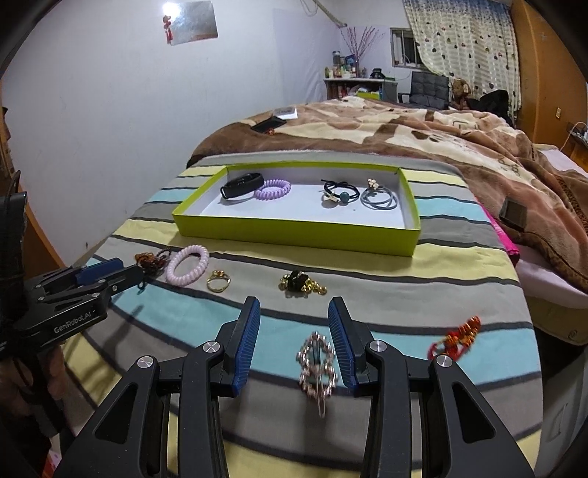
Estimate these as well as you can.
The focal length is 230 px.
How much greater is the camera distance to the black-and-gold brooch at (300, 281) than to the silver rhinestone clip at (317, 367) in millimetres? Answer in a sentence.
Measured from the camera, the black-and-gold brooch at (300, 281) sits behind the silver rhinestone clip at (317, 367) by 49 mm.
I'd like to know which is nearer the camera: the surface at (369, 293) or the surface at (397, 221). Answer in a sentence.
Out of the surface at (369, 293) and the surface at (397, 221), closest to the camera is the surface at (369, 293).
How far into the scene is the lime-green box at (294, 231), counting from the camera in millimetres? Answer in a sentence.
Seen from the camera, the lime-green box at (294, 231) lies at a depth of 215 mm.
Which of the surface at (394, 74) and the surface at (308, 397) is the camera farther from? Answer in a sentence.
Depth comparison of the surface at (394, 74) and the surface at (308, 397): the farther is the surface at (394, 74).
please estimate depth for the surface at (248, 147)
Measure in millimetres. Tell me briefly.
The depth at the surface at (248, 147) is 736 mm.
